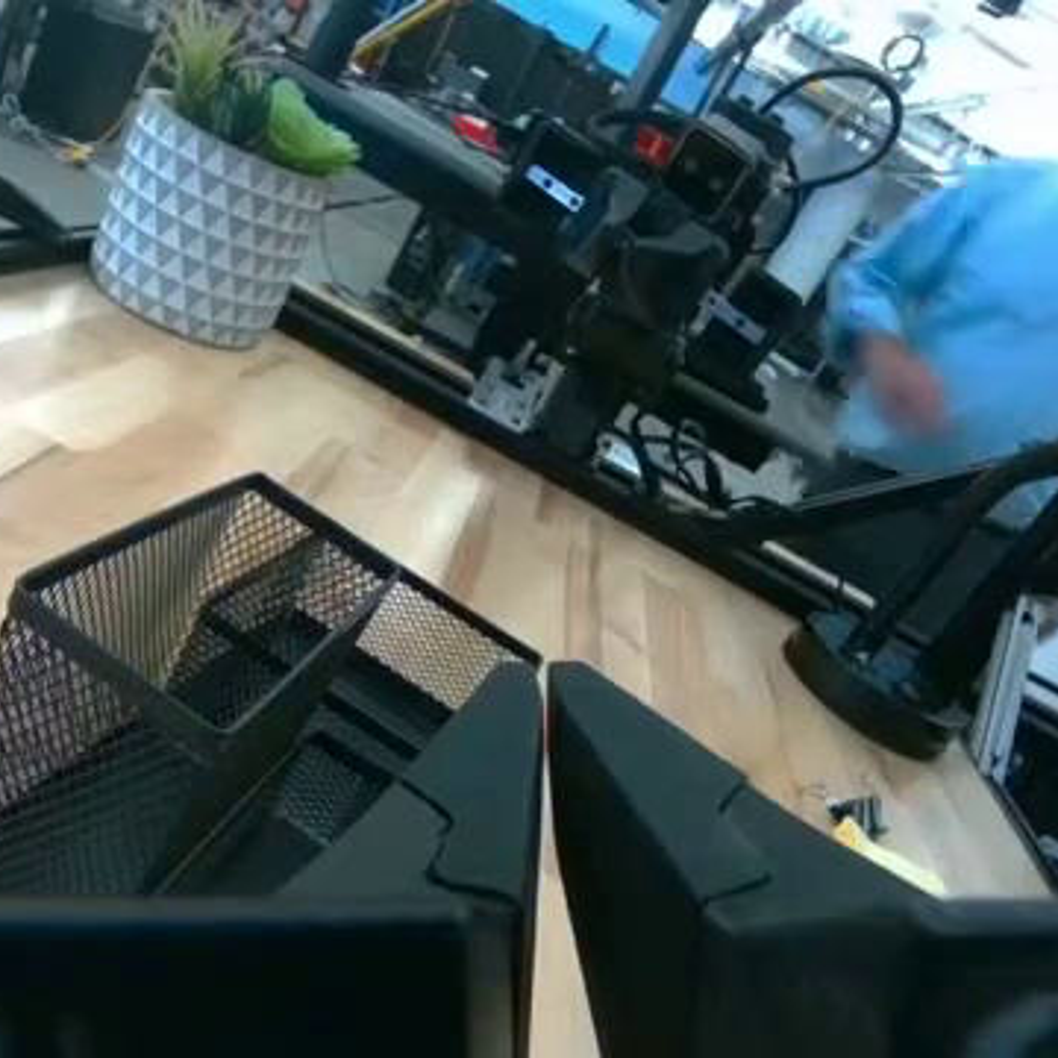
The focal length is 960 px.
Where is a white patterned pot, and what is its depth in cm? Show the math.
Position in the image: (210, 218)
Opposite edges: (112, 185), (296, 271)
Size in the image = √((296 − 112)² + (271 − 185)²) = 203 px
True size ≈ 11.7 cm
Distance from the camera = focal length × true size / size in the image = 960 × 11.7 / 203 = 55.3 cm
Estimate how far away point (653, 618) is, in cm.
50.4
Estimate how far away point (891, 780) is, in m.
0.485
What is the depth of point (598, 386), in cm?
64.5
